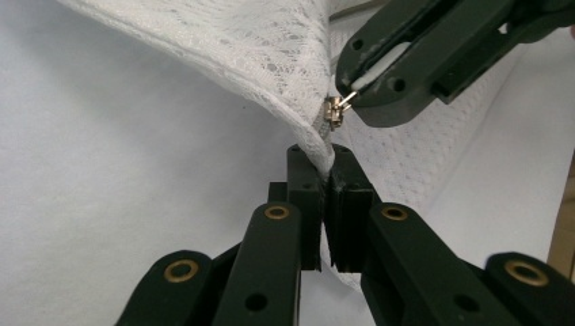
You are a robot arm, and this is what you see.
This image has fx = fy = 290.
In the depth comparison of point [564, 179] and point [275, 215], the closer one is point [275, 215].
Seen from the camera, point [433, 170] lies at a depth of 15.4 centimetres.
Point [22, 53] sits 10.1 centimetres from the camera.
The distance from the camera to point [374, 269] is 6.7 centimetres.
Between point [190, 83] and point [497, 219], the one more in the foreground is point [190, 83].
Point [497, 219] and point [433, 170] sit about 5.1 centimetres from each other.
